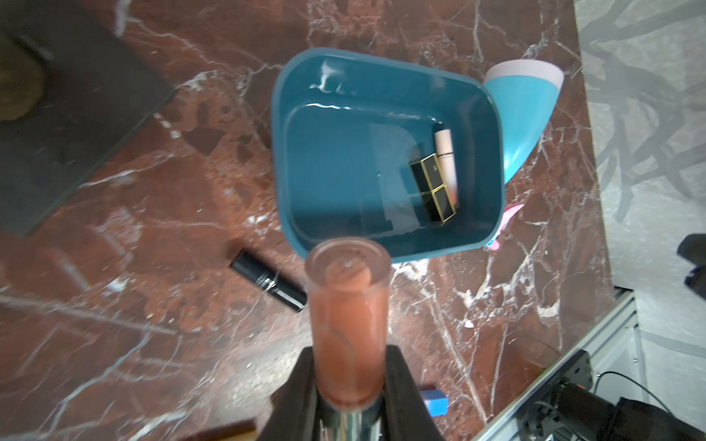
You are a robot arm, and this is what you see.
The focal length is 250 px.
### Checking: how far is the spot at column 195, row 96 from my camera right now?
approximately 21.3 centimeters

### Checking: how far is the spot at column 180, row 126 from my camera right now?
approximately 20.9 centimeters

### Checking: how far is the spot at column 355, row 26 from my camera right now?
approximately 27.3 centimeters

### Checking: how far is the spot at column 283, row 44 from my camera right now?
approximately 24.2 centimeters

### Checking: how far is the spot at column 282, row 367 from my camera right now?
approximately 24.4 centimeters

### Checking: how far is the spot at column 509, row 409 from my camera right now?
approximately 37.9 centimeters

